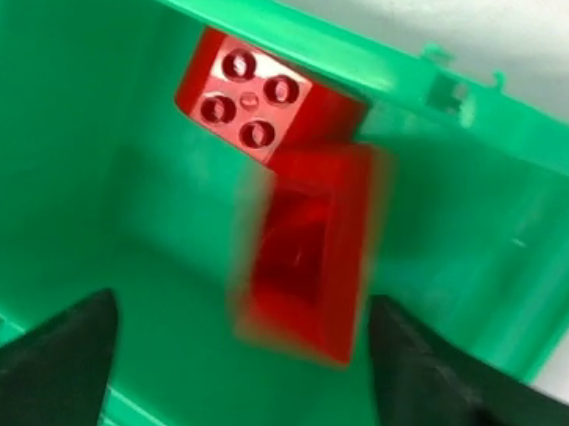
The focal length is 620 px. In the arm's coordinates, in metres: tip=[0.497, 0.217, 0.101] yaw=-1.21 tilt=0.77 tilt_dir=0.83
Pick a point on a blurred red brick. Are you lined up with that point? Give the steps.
Blurred red brick: at (304, 251)
Going straight down, the gripper lands at: (303, 265)
Gap right in the picture ≈ 0.000 m
Gap up in the picture ≈ 0.004 m
Picture right, in the arm's axes = (cos(yaw), sin(yaw)) = (cos(-1.21), sin(-1.21)) = (0.353, -0.936)
Picture up, in the arm's axes = (-sin(yaw), cos(yaw)) = (0.936, 0.353)
Move = gap right · picture right + gap up · picture up = 0.000 · (0.353, -0.936) + 0.004 · (0.936, 0.353) = (0.004, 0.001) m
Goal = tip + move = (0.497, 0.217) + (0.004, 0.001) = (0.501, 0.218) m
Length of the move = √(0.004² + 0.001²) = 0.004 m
Lined up (within 0.02 m)? 0.004 < 0.02, so yes
